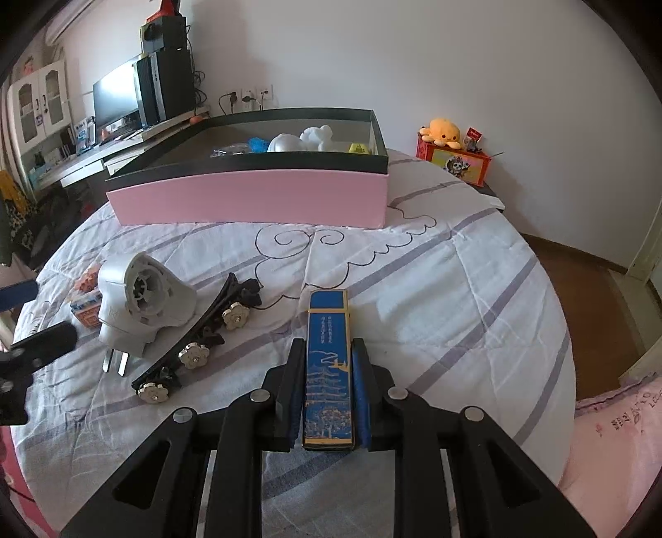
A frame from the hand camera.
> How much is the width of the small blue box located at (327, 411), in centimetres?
approx. 1.7 centimetres
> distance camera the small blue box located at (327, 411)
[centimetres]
approx. 8.0 centimetres
